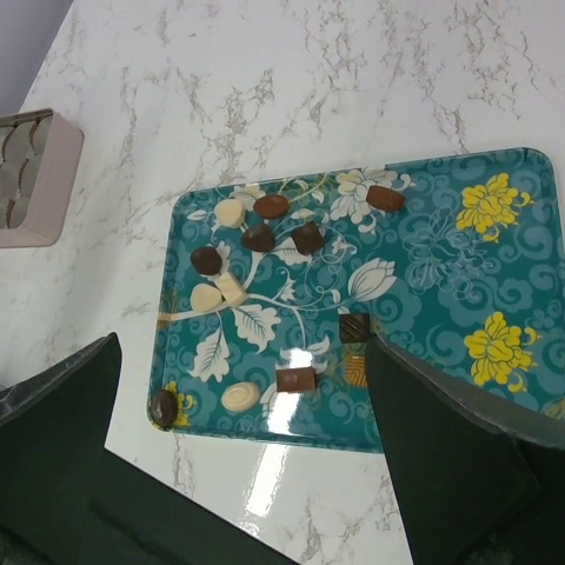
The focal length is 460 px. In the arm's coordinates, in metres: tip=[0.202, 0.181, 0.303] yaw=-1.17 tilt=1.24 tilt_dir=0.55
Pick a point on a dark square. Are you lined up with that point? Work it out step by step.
Dark square: at (354, 324)
Going straight down, the gripper lands at: (379, 408)
Offset right in the image ≈ -0.010 m
Offset up in the image ≈ 0.073 m
Image right, in the arm's axes = (cos(yaw), sin(yaw)) = (cos(-1.17), sin(-1.17)) = (0.390, -0.921)
Image up, in the arm's axes = (-sin(yaw), cos(yaw)) = (0.921, 0.390)
Move = offset right * image right + offset up * image up = -0.010 * (0.390, -0.921) + 0.073 * (0.921, 0.390) = (0.063, 0.038) m
New position = tip + move = (0.202, 0.181) + (0.063, 0.038) = (0.265, 0.219) m
Distance to move = sqrt(0.063^2 + 0.038^2) = 0.074 m
Lined up (within 0.02 m)? 0.074 >= 0.02, so no
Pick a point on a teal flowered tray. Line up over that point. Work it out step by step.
Teal flowered tray: at (458, 276)
Going straight down, the gripper lands at: (379, 408)
Offset right in the image ≈ 0.080 m
Offset up in the image ≈ 0.109 m
Image right, in the arm's axes = (cos(yaw), sin(yaw)) = (cos(-1.17), sin(-1.17)) = (0.390, -0.921)
Image up, in the arm's axes = (-sin(yaw), cos(yaw)) = (0.921, 0.390)
Move = offset right * image right + offset up * image up = 0.080 * (0.390, -0.921) + 0.109 * (0.921, 0.390) = (0.132, -0.031) m
New position = tip + move = (0.202, 0.181) + (0.132, -0.031) = (0.334, 0.150) m
Distance to move = sqrt(0.132^2 + (-0.031)^2) = 0.136 m
Lined up already (within 0.02 m)? 0.136 >= 0.02, so no
